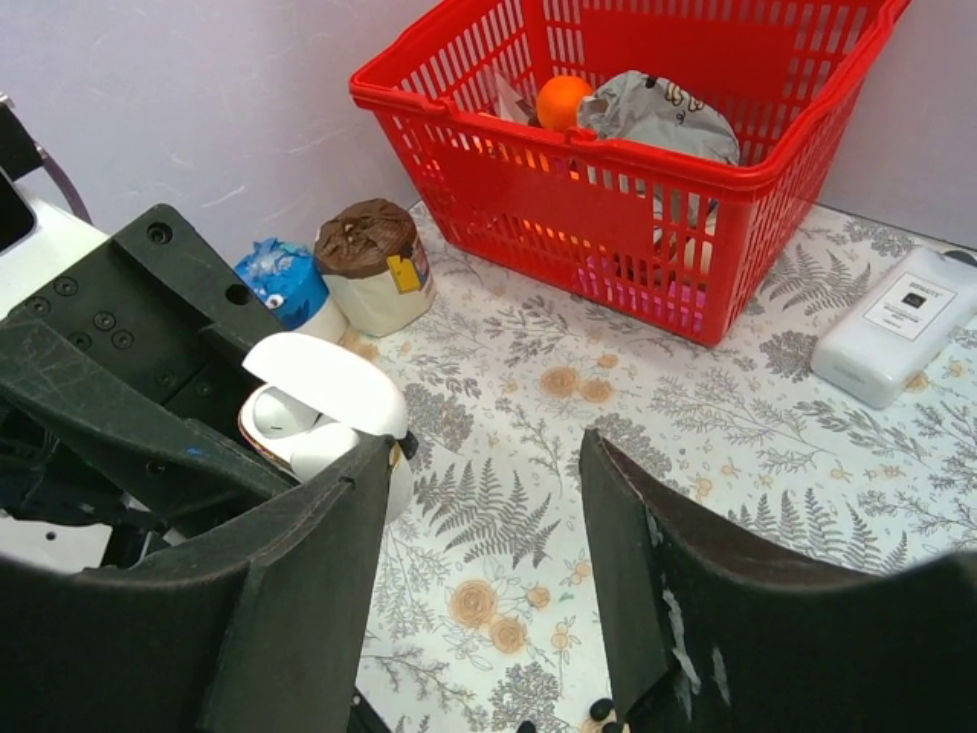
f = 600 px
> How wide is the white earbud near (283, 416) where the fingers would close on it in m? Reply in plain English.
Just about 0.016m.
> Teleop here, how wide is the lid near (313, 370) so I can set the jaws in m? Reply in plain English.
Best guess: 0.018m.
